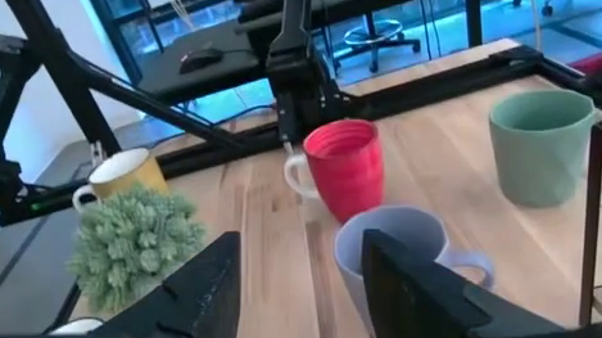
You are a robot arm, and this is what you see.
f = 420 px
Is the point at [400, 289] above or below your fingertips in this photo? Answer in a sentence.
The point at [400, 289] appears below the fingertips in the photo.
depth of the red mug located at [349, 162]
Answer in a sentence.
The red mug located at [349, 162] sits about 447 millimetres away.
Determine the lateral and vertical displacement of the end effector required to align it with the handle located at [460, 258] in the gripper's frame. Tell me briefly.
135 millimetres to the right and 111 millimetres down.
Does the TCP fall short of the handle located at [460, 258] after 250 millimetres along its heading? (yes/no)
No
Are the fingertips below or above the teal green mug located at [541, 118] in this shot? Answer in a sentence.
The fingertips appear below the teal green mug located at [541, 118] in the shot.
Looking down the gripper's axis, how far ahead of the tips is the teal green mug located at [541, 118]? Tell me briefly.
Estimated 343 millimetres.
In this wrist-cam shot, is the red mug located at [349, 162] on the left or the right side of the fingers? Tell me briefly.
Going by the photo, right.
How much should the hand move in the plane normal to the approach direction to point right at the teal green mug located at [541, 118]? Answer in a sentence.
Aligning the claw with the teal green mug located at [541, 118] in the gripper frame takes 286 millimetres to the right and 42 millimetres down.
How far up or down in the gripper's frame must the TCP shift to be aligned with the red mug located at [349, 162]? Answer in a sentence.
The gripper's vertical error to the red mug located at [349, 162], expressed in its own frame, is 87 millimetres down.
